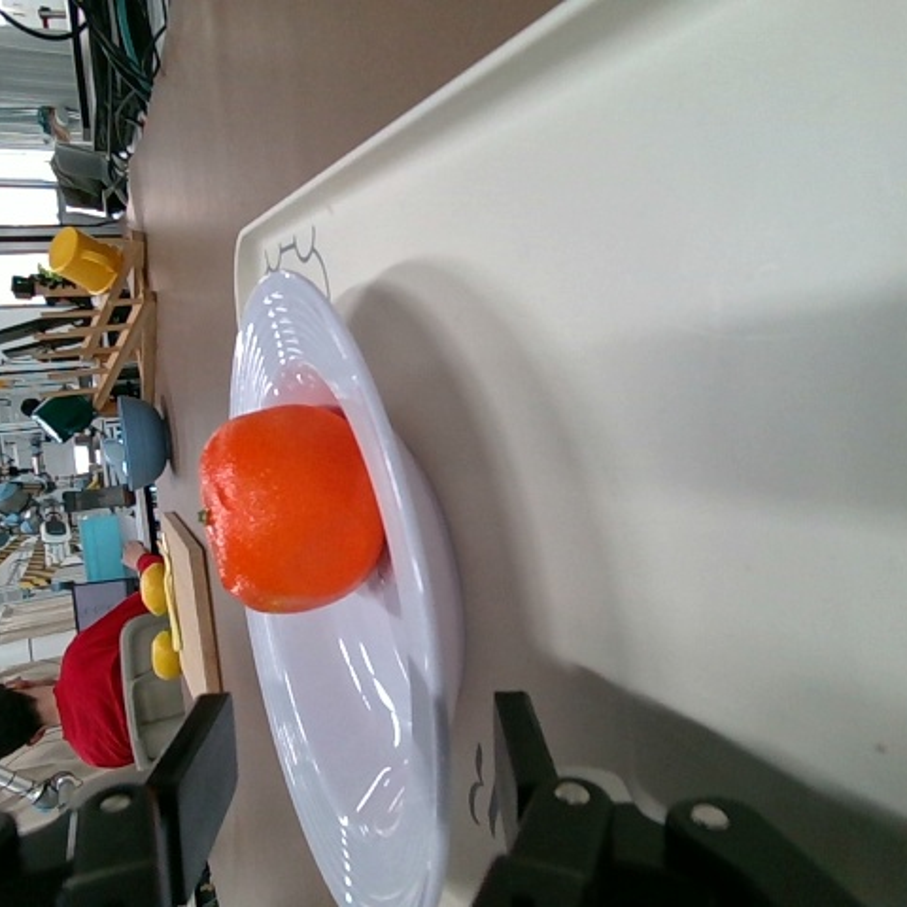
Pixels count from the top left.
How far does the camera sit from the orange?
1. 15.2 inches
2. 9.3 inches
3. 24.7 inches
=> 2
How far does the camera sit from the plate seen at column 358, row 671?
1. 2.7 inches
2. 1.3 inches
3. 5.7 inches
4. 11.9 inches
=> 4
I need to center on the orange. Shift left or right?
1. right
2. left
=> 2
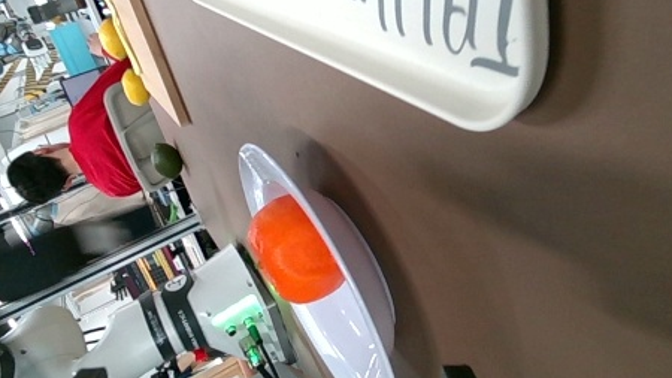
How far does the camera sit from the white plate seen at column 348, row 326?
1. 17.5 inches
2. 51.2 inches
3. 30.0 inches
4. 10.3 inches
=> 1
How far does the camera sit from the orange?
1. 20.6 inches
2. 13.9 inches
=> 2
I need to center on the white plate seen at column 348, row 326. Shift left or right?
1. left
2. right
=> 2
